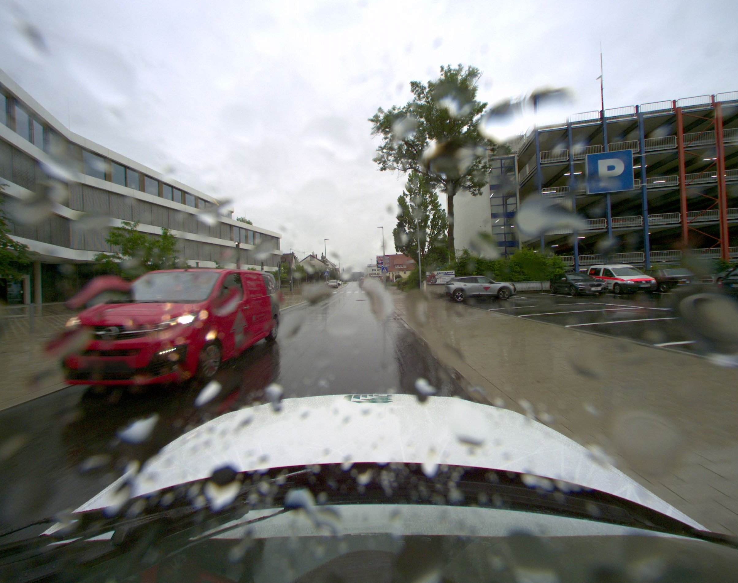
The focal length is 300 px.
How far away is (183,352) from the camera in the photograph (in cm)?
448

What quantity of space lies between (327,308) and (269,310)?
3887 cm

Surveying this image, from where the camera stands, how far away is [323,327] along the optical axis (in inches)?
1802

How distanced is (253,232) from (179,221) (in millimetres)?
19269

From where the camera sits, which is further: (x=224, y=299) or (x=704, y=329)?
(x=704, y=329)

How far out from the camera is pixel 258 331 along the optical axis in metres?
6.67

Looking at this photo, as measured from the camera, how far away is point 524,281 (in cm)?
2298

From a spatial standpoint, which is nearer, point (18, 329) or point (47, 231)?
point (18, 329)

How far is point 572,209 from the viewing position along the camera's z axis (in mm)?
25651

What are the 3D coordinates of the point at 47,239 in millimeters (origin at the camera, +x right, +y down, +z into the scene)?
(-30589, -4917, 27493)

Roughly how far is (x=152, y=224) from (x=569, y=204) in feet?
163

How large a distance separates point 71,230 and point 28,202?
7.23m

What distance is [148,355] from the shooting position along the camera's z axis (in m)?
4.30

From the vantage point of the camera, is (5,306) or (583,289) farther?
(5,306)

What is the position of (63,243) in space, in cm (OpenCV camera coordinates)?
(-3159, -495, 3003)

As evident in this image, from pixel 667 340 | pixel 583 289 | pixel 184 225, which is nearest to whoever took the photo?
pixel 667 340

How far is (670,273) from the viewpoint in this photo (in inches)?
704

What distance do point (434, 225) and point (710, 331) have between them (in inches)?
1325

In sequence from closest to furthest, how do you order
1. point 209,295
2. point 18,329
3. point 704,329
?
point 209,295
point 704,329
point 18,329

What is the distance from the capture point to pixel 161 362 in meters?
4.33

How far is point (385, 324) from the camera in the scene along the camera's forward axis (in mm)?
36066

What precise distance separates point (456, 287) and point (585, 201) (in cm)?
1885

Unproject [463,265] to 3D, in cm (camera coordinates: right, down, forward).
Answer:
(768, -210, 2442)
